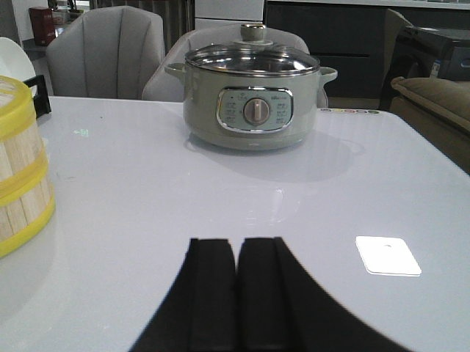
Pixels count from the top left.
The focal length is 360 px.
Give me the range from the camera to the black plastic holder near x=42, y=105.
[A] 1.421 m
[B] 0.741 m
[B]
